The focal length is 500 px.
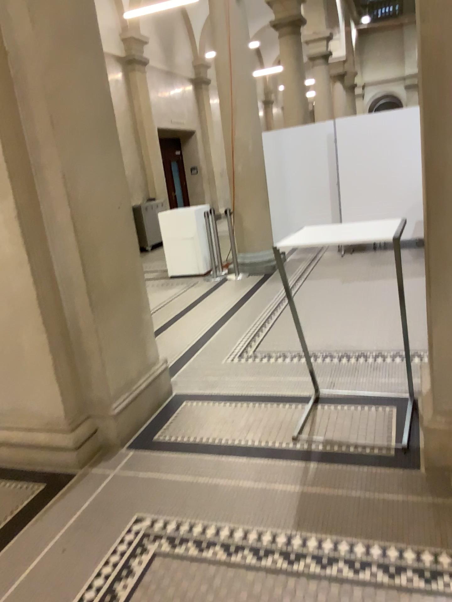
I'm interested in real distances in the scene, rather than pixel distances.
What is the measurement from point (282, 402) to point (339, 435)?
555 mm

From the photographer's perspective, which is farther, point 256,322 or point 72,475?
point 256,322

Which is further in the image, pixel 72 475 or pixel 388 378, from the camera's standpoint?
pixel 388 378

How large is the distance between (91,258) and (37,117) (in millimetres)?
783

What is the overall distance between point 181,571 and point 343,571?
0.62 meters

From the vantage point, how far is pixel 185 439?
116 inches

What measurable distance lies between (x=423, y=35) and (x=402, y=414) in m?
1.93

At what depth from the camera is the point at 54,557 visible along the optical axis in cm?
213

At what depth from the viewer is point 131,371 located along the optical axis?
10.3 feet

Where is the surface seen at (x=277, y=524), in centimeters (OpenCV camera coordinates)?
(23, 99, 215)

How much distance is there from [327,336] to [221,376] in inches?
41.3

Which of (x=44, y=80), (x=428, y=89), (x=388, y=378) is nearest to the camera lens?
(x=428, y=89)

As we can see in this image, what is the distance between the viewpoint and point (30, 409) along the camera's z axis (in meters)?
2.90

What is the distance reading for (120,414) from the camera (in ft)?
9.82

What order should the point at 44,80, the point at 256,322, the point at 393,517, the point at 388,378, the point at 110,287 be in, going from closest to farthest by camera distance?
the point at 393,517 < the point at 44,80 < the point at 110,287 < the point at 388,378 < the point at 256,322

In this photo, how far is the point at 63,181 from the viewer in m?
2.67

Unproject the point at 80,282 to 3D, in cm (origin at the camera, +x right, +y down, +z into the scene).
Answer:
(-80, -7, 275)

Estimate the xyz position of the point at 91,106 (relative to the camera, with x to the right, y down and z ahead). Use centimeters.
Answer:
(-76, -108, 286)

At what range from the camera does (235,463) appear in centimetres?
263

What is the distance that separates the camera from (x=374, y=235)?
98.4 inches

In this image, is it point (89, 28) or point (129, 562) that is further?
point (89, 28)

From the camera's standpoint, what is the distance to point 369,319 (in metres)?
4.48

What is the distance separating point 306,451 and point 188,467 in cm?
63
